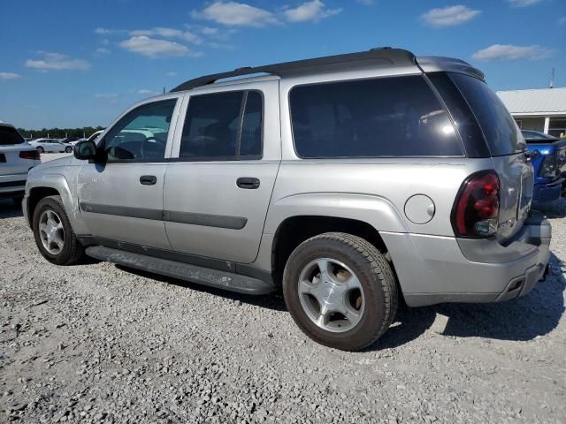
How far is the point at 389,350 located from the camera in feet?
10.3

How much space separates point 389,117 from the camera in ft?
9.52

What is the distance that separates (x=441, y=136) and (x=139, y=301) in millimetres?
2891

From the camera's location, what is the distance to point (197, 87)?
13.0 feet

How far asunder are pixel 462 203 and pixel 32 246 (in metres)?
5.57

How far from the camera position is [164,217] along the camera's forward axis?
389cm

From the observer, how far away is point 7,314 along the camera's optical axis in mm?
3740

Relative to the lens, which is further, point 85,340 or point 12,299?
point 12,299

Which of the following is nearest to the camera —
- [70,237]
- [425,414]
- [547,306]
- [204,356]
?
[425,414]

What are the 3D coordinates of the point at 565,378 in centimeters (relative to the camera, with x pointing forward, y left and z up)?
(276, -172, -102)

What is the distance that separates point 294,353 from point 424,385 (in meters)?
0.87

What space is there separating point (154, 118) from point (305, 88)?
5.52ft

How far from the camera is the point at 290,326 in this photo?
3.54 metres

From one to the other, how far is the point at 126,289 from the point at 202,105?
1911 millimetres

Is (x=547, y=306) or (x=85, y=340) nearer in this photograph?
(x=85, y=340)

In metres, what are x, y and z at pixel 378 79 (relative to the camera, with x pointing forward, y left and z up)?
(2.97, -0.62, 0.87)

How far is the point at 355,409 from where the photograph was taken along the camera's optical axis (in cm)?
247

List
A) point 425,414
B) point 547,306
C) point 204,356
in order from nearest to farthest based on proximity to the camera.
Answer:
point 425,414, point 204,356, point 547,306

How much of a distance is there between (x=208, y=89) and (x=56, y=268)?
276 cm

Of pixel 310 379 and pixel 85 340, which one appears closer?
pixel 310 379

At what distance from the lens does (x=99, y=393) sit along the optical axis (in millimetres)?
2602

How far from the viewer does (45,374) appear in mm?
2807

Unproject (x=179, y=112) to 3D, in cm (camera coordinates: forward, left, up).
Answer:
(396, 90, 87)
